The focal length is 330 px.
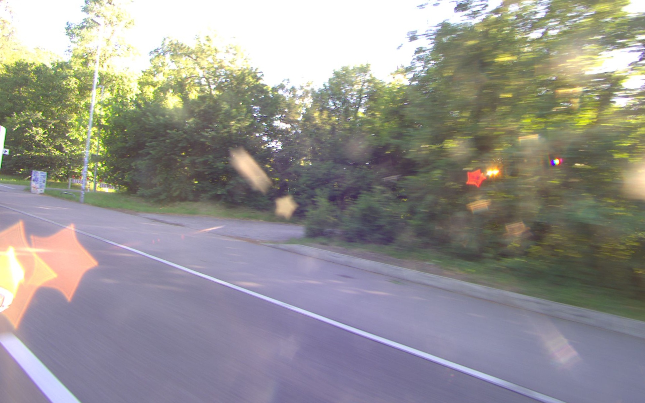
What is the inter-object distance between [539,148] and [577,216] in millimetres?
1655

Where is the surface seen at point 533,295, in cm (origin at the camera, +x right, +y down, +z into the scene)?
(480, 188, 759)

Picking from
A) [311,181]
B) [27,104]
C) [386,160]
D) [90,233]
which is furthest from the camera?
[27,104]

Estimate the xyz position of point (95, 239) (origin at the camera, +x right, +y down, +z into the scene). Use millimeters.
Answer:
(-5848, 711, 8482)

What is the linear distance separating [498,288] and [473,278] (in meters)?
0.62

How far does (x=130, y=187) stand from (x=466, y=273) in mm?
27434

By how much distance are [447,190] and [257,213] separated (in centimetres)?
1197

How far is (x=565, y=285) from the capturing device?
8215 millimetres

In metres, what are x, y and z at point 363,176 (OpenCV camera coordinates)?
(2.38, -1.93, 19.73)

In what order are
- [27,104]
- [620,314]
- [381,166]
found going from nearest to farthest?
[620,314] → [381,166] → [27,104]

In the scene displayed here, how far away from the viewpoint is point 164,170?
76.6ft

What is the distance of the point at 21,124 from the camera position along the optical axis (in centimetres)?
3272

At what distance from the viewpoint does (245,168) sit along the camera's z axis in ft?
73.1

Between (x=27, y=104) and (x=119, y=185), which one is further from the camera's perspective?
(x=27, y=104)

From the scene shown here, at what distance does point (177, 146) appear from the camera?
21.9 m

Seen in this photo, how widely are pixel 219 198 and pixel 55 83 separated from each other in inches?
1090

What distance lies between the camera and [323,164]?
22777 millimetres

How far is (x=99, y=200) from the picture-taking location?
74.5 ft

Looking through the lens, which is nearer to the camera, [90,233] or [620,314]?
[620,314]

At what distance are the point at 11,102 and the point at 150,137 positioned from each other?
111 feet

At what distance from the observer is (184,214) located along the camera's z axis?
19.0 metres

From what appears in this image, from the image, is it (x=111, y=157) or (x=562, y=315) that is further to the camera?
(x=111, y=157)

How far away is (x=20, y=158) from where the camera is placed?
37.0m
